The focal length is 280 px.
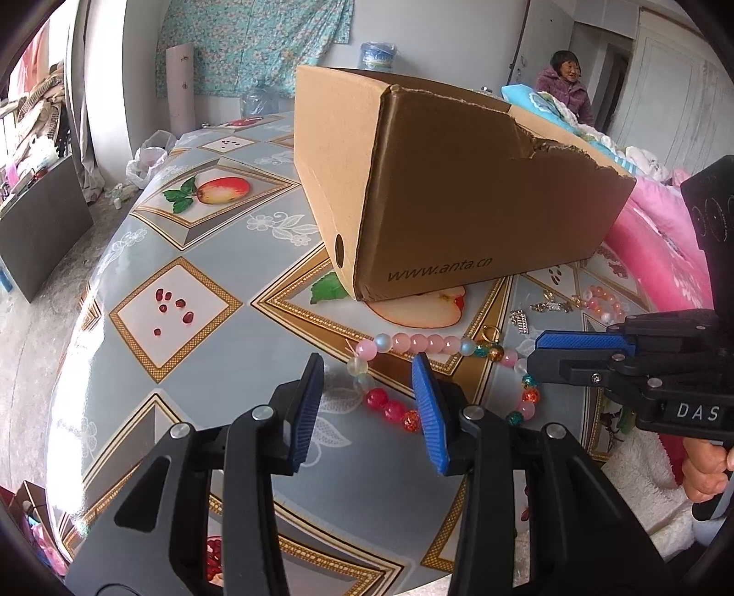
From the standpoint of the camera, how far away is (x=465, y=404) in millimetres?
84

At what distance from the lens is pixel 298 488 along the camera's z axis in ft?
0.291

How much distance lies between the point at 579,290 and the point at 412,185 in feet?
0.673

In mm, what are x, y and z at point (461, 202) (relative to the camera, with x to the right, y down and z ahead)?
(43, -42, 122)

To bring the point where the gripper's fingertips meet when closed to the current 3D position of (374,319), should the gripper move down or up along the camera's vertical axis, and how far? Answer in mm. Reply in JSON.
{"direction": "up", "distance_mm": 20}

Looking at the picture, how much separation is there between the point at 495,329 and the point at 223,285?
16.8 cm

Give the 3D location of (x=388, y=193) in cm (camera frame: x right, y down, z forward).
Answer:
(0.8, -3.9, 10.7)

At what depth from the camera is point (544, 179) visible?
0.413 ft

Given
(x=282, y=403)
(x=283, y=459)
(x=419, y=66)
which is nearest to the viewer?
(x=283, y=459)

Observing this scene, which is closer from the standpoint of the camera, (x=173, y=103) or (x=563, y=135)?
(x=563, y=135)

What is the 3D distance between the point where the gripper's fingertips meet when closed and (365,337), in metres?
0.018

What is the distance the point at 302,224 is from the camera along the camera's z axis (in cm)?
20.6

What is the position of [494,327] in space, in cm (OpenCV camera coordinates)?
(7.7, 2.2, 16.1)

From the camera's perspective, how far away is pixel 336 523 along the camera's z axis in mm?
81

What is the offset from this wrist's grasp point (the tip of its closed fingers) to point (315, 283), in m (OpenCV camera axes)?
(-0.032, -0.040, 0.036)

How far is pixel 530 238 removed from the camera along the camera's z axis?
167 millimetres

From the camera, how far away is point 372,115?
0.088 m

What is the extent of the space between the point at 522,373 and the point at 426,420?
86 millimetres

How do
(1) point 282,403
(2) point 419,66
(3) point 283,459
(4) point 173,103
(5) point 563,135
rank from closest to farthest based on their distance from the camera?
(3) point 283,459, (1) point 282,403, (5) point 563,135, (4) point 173,103, (2) point 419,66

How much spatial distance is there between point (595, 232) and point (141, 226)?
1.367 feet

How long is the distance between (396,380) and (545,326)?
118 millimetres

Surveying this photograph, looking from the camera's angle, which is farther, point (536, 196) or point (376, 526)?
point (536, 196)

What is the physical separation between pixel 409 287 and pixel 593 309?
175 mm

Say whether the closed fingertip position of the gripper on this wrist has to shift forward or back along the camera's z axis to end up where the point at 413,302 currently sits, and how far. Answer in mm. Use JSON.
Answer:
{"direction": "forward", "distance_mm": 36}

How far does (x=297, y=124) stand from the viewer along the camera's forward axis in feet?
0.771

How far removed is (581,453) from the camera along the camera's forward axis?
0.169 ft

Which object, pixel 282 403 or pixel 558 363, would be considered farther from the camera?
pixel 558 363
